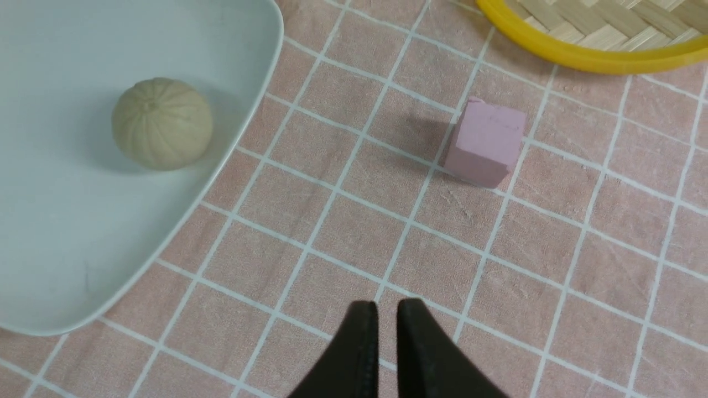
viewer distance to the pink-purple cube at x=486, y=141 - 28cm.
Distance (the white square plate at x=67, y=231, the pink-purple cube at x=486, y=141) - 24cm.
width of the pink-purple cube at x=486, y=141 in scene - 4cm.
